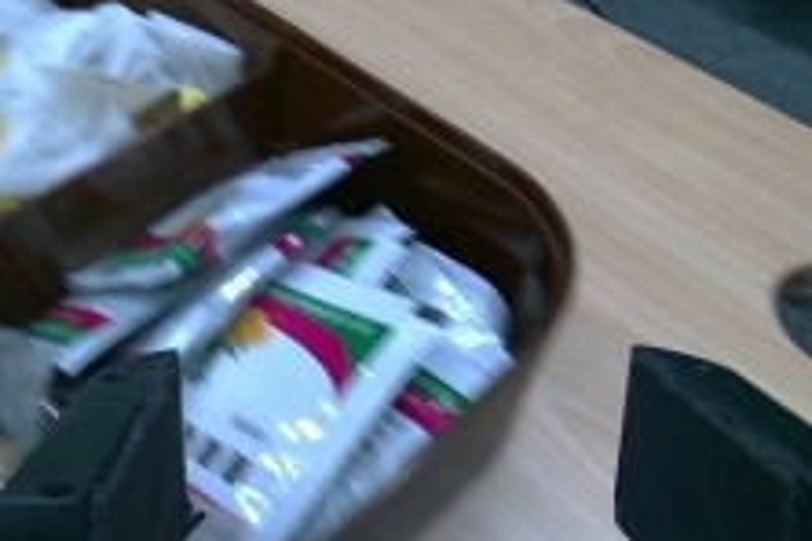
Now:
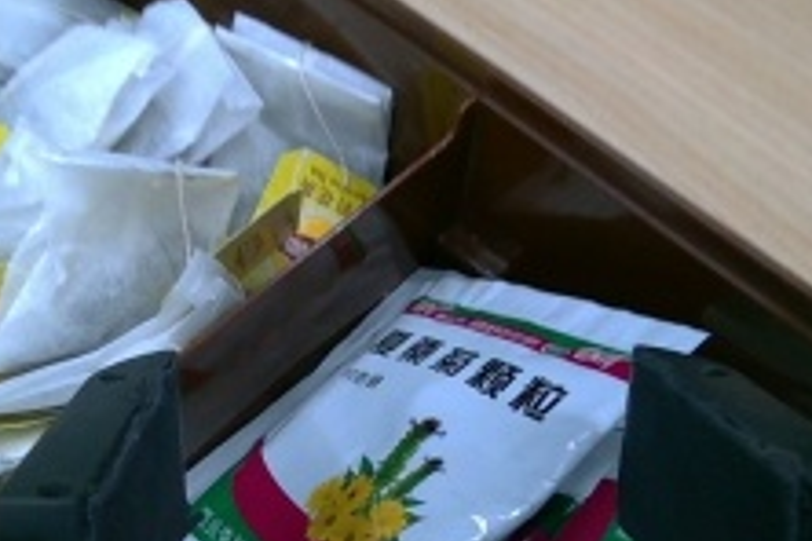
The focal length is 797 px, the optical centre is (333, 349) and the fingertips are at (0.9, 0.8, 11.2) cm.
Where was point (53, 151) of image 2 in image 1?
[36, 62]
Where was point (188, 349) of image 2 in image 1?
[105, 168]
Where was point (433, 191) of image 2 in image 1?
[263, 108]
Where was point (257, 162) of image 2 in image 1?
[159, 91]
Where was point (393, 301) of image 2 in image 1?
[239, 174]
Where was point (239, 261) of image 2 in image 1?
[139, 124]
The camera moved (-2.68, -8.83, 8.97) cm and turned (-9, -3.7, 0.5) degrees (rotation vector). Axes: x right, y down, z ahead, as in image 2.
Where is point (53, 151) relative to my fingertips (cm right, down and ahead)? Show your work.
Match in image 1: (36, 62)
Lens distortion: small
Without the rotation = (36, 62) rotated by (9, 3.7, -0.5) degrees = (71, -78)
Shift in y = -78 - 151 = -229 px
Pixels from centre = -78 - 349 = -427 px
Depth = (focal length · move down - pixels from centre · move ahead) / shift = (797 · (-8.83) - (-427) · 8.97) / (-229) = (-7037.51 - (-3830.19)) / (-229) = -3207.32 / (-229) = 14.0 cm
Right of the camera = (x - centre x) · depth / focal length = (53 - 333) · 14.0 / 797 = -4.9 cm
Down from the camera = (y - centre y) · depth / focal length = (151 - 349) · 14.0 / 797 = -3.5 cm
From the fingertips = (right, down, depth) - fingertips = (-4.9, -3.5, 14.0) - (0.9, 0.8, 11.2) = (-5.8, -4.3, 2.8) cm
Would the fingertips close on that exact spot? no
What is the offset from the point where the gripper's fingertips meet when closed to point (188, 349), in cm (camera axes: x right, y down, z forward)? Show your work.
Match in image 1: (105, 168)
Lens distortion: small
Without the rotation = (105, 168) rotated by (9, 3.7, -0.5) degrees = (148, 36)
Shift in y = 36 - 349 = -313 px
Pixels from centre = 36 - 349 = -313 px
Depth = (focal length · move down - pixels from centre · move ahead) / shift = (797 · (-8.83) - (-313) · 8.97) / (-313) = (-7037.51 - (-2807.61)) / (-313) = -4229.9 / (-313) = 13.5 cm
Right of the camera = (x - centre x) · depth / focal length = (188 - 333) · 13.5 / 797 = -2.5 cm
Down from the camera = (y - centre y) · depth / focal length = (349 - 349) · 13.5 / 797 = 0.0 cm
From the fingertips = (right, down, depth) - fingertips = (-2.5, 0.0, 13.5) - (0.9, 0.8, 11.2) = (-3.4, -0.8, 2.3) cm
Would the fingertips close on that exact spot? no
